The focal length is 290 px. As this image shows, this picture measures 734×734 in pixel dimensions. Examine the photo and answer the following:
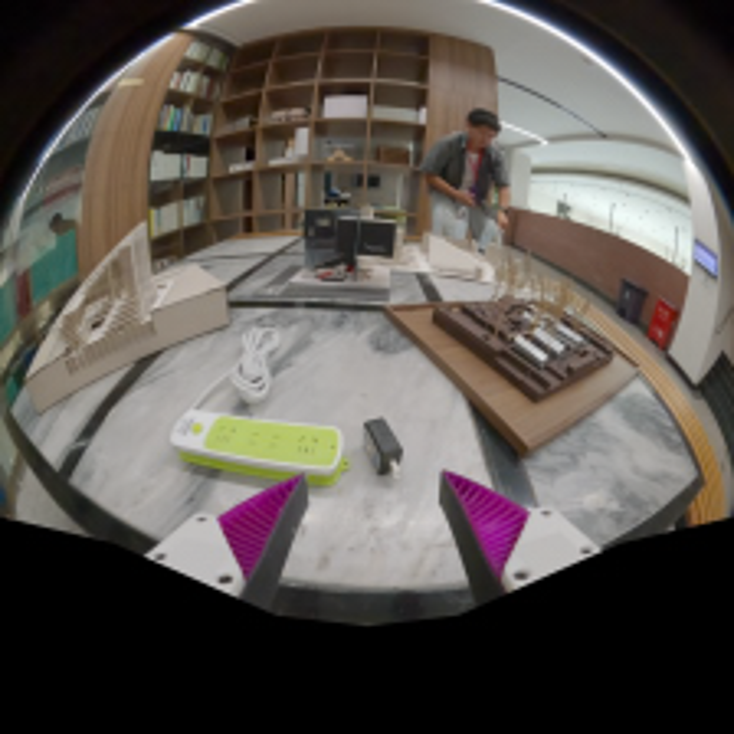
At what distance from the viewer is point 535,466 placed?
29.3cm

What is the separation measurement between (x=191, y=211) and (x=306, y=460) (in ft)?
9.549

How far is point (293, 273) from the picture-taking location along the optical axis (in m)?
0.878

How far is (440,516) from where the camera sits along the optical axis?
246 mm

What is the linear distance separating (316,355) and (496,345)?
1.030 ft

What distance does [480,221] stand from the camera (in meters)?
1.443

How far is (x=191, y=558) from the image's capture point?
0.212ft

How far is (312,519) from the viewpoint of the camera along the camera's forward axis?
23.8 cm

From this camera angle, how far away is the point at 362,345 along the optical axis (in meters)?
0.510

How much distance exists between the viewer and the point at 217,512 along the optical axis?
226 mm

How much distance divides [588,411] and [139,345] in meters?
0.809

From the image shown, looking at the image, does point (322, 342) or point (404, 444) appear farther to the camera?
point (322, 342)

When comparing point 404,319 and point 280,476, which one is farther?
point 404,319

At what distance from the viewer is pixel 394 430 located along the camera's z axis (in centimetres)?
34.4

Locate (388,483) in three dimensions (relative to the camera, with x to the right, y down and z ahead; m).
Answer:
(0.021, 0.121, 0.279)

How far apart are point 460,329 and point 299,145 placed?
2750mm

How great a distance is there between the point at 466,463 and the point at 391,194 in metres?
7.842

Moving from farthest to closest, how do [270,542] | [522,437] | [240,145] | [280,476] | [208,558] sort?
[240,145] > [522,437] > [280,476] > [270,542] > [208,558]

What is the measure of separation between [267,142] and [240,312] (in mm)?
3100

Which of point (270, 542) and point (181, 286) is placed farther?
point (181, 286)

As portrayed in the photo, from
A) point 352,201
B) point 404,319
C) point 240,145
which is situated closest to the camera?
point 404,319

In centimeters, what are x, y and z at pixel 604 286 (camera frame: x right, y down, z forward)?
(404.3, -135.7, 343.7)

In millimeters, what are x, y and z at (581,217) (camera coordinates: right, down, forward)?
(4847, -3359, 4366)
